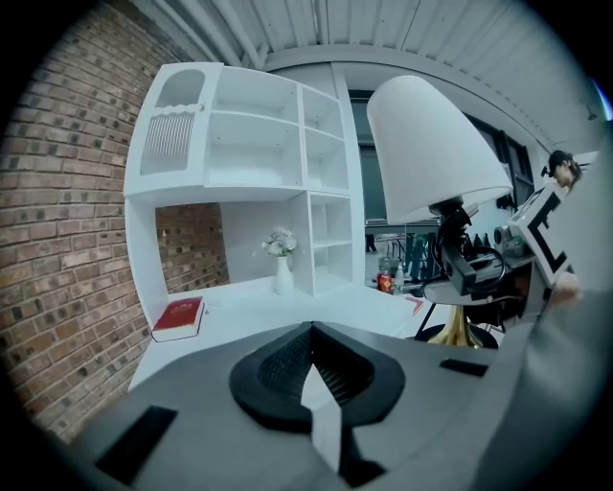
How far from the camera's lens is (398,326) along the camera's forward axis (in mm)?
468

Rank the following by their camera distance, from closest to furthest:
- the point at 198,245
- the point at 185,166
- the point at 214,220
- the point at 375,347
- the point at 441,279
the point at 375,347 < the point at 441,279 < the point at 185,166 < the point at 198,245 < the point at 214,220

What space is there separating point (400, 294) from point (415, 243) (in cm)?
59.8

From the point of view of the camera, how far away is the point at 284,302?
0.638 meters

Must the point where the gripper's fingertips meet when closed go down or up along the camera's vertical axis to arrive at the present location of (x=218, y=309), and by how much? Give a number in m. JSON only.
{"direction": "down", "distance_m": 0.226}

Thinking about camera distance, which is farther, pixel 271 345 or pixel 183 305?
pixel 183 305

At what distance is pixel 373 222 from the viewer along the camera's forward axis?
4.005 feet

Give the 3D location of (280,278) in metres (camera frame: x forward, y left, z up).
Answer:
(0.709, 0.148, -0.155)

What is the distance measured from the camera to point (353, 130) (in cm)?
78.1

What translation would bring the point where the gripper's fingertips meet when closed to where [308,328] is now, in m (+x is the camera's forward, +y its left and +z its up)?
(-0.014, 0.008, -0.005)

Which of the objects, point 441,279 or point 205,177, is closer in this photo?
point 441,279

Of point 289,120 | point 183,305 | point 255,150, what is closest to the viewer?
point 183,305

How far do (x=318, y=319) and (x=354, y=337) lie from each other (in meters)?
0.481

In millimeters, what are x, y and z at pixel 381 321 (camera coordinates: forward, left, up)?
(460, -262, -269)

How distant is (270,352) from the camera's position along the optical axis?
0.064 meters

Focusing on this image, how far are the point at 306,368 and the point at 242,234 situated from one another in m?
1.141

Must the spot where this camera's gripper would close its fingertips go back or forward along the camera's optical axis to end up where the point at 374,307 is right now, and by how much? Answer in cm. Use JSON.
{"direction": "forward", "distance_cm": 44.6}

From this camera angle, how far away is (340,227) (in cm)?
82.4

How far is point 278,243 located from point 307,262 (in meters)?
0.166

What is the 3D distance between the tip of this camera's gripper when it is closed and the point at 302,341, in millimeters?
27

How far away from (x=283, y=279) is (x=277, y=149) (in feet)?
2.380

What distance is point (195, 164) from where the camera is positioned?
35.9 centimetres

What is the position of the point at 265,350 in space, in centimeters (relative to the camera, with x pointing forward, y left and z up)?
(6.6, 2.3, -5.5)

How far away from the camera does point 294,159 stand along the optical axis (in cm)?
61.3

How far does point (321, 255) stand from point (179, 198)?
84.2 centimetres

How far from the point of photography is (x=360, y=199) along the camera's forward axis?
84.9 centimetres

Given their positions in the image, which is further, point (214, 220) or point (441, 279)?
point (214, 220)
